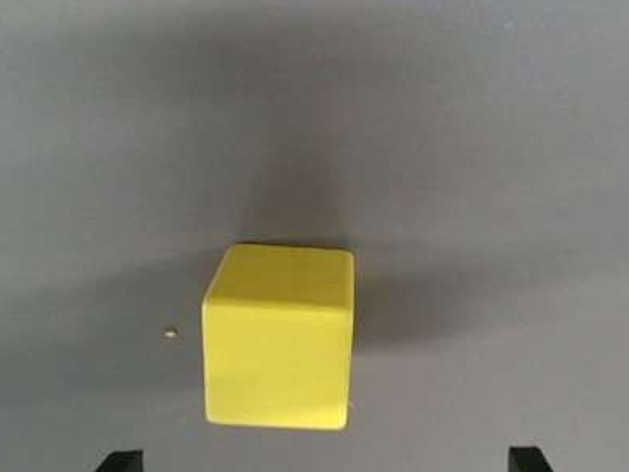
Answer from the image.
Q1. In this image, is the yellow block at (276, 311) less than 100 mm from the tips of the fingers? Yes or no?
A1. Yes.

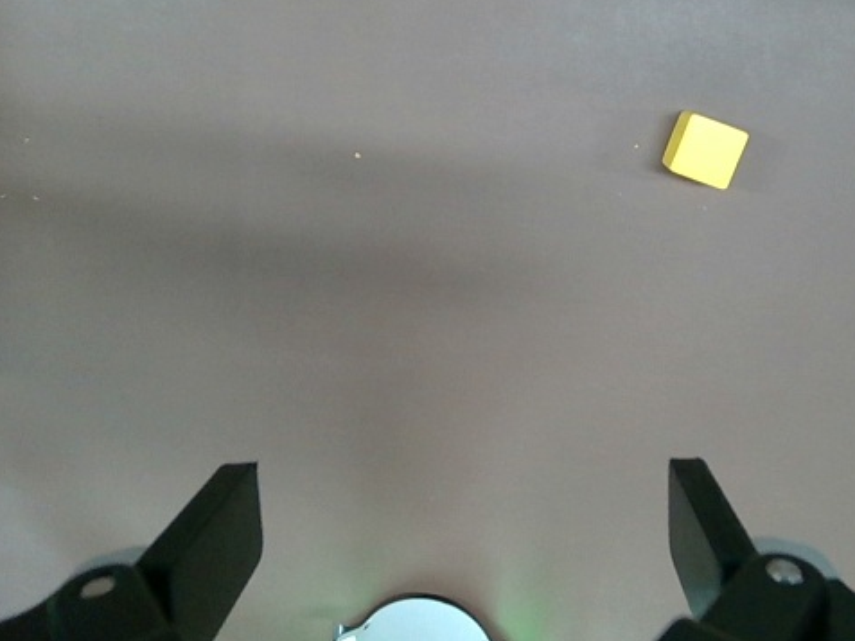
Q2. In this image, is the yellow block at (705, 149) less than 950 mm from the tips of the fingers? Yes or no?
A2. Yes.

